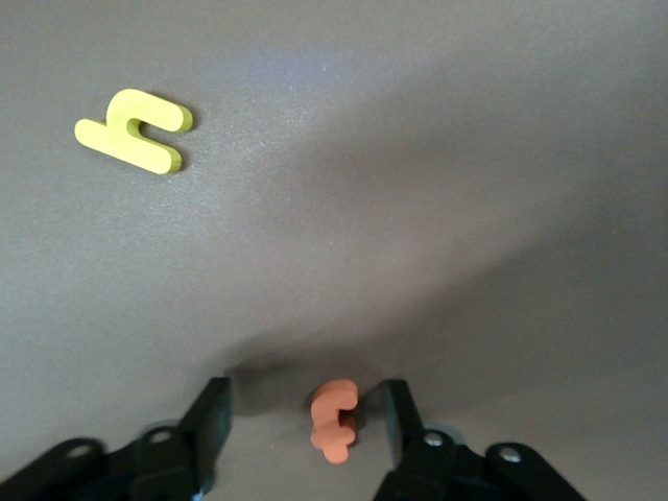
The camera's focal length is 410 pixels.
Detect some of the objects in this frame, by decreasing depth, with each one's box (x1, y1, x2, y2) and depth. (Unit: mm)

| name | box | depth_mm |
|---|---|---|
| orange letter | [311, 380, 358, 463] | 151 |
| yellow letter | [74, 89, 193, 174] | 131 |

